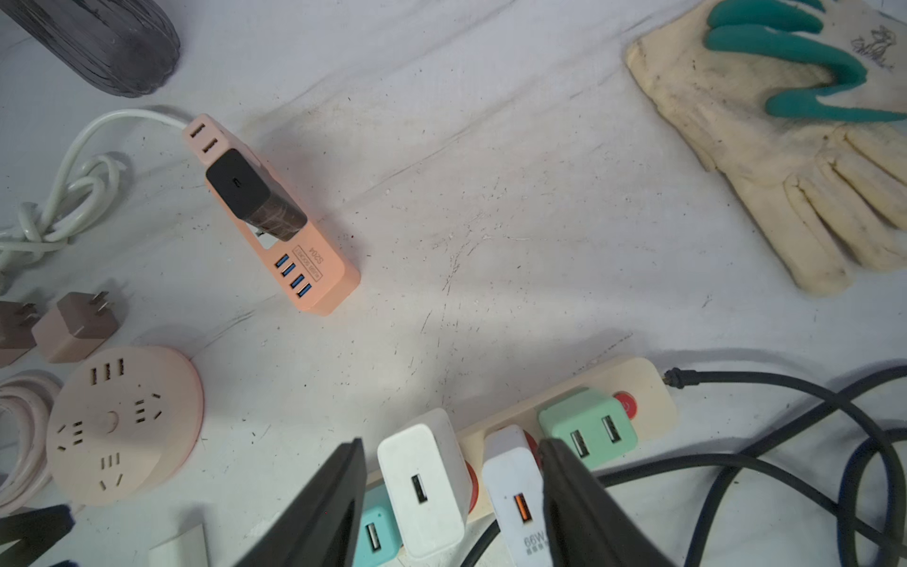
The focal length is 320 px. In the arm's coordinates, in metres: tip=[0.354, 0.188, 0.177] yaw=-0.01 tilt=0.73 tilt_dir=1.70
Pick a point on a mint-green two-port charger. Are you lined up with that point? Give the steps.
Mint-green two-port charger: pixel (588, 427)
Spot straight below the gripper: (474, 403)
Error right in the image ≈ 0.064 m
Error up in the image ≈ -0.003 m
Image right, in the arm's axes = (cos(yaw), sin(yaw)) = (cos(-0.01), sin(-0.01)) = (1.000, -0.010)
Image up, in the arm's axes = (-sin(yaw), cos(yaw)) = (0.010, 1.000)
Move = error right × image right + error up × image up = 0.064 × (1.000, -0.010) + (-0.003) × (0.010, 1.000) = (0.064, -0.004) m
Target = tip + move = (0.354, 0.188) + (0.064, -0.004) = (0.418, 0.184) m
Distance to move = √(0.064² + (-0.004)²) = 0.064 m
Lined up (within 0.02 m)? 0.064 ≥ 0.02, so no
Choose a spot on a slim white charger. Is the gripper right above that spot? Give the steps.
Slim white charger: pixel (513, 471)
Spot straight below the gripper: (474, 403)
Error right in the image ≈ 0.023 m
Error up in the image ≈ -0.024 m
Image right, in the arm's axes = (cos(yaw), sin(yaw)) = (cos(-0.01), sin(-0.01)) = (1.000, -0.010)
Image up, in the arm's axes = (-sin(yaw), cos(yaw)) = (0.010, 1.000)
Move = error right × image right + error up × image up = 0.023 × (1.000, -0.010) + (-0.024) × (0.010, 1.000) = (0.023, -0.024) m
Target = tip + move = (0.354, 0.188) + (0.023, -0.024) = (0.377, 0.164) m
Distance to move = √(0.023² + (-0.024)²) = 0.033 m
Lined up (within 0.02 m)? 0.033 ≥ 0.02, so no
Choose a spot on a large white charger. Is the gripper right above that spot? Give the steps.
Large white charger: pixel (421, 486)
Spot straight below the gripper: (474, 403)
Error right in the image ≈ -0.025 m
Error up in the image ≈ -0.031 m
Image right, in the arm's axes = (cos(yaw), sin(yaw)) = (cos(-0.01), sin(-0.01)) = (1.000, -0.010)
Image up, in the arm's axes = (-sin(yaw), cos(yaw)) = (0.010, 1.000)
Move = error right × image right + error up × image up = -0.025 × (1.000, -0.010) + (-0.031) × (0.010, 1.000) = (-0.025, -0.031) m
Target = tip + move = (0.354, 0.188) + (-0.025, -0.031) = (0.329, 0.157) m
Distance to move = √((-0.025)² + (-0.031)²) = 0.040 m
Lined up (within 0.02 m)? 0.040 ≥ 0.02, so no
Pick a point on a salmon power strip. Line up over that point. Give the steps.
Salmon power strip: pixel (320, 279)
Spot straight below the gripper: (474, 403)
Error right in the image ≈ -0.119 m
Error up in the image ≈ 0.087 m
Image right, in the arm's axes = (cos(yaw), sin(yaw)) = (cos(-0.01), sin(-0.01)) = (1.000, -0.010)
Image up, in the arm's axes = (-sin(yaw), cos(yaw)) = (0.010, 1.000)
Move = error right × image right + error up × image up = -0.119 × (1.000, -0.010) + 0.087 × (0.010, 1.000) = (-0.118, 0.088) m
Target = tip + move = (0.354, 0.188) + (-0.118, 0.088) = (0.236, 0.276) m
Distance to move = √((-0.118)² + 0.088²) = 0.147 m
Lined up before the move (within 0.02 m)? 0.147 ≥ 0.02, so no
